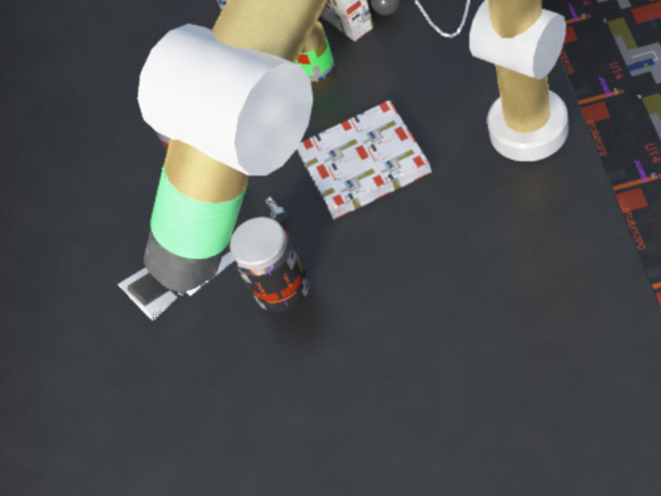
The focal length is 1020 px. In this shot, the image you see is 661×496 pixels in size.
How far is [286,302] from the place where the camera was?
124.0 cm

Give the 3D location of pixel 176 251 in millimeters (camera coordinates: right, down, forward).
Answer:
(-112, 2, 750)

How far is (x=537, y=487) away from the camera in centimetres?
107.0

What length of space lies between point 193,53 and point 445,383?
615 millimetres

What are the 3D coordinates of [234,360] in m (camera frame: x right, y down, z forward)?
(-0.115, 0.135, 1.240)

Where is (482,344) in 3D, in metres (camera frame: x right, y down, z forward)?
(0.175, 0.112, 1.173)

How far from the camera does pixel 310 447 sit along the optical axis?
1156 mm

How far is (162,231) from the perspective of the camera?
74.5 cm

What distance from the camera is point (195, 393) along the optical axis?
1228mm

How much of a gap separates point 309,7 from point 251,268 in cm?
53.4

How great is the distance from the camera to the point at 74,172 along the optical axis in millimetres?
1468

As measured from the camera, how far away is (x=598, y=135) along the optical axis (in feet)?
7.951

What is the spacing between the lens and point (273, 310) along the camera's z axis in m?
1.254

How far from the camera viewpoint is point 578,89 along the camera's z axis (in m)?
2.512

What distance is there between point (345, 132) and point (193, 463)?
1.547 ft
